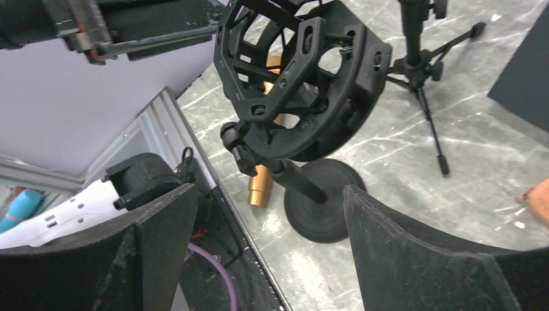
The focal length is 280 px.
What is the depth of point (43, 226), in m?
0.287
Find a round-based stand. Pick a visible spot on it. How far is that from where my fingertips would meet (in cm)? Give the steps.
Where the fingertips would meet: pixel (268, 189), depth: about 14.9 cm
Round-based stand: pixel (317, 219), depth: about 35.4 cm
Ahead = object depth - fingertip depth = 35.4 - 14.9 = 20.5 cm
Right of the fingertips: about 5.4 cm
Down from the fingertips: about 6.4 cm
Straight-line distance = sqrt(ahead^2 + right^2 + down^2) = sqrt(20.5^2 + 5.4^2 + 6.4^2) = 22.1 cm
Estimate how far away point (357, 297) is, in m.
0.318
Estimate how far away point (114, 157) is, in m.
0.601
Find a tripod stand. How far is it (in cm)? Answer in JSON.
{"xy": [412, 66], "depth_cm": 30.6}
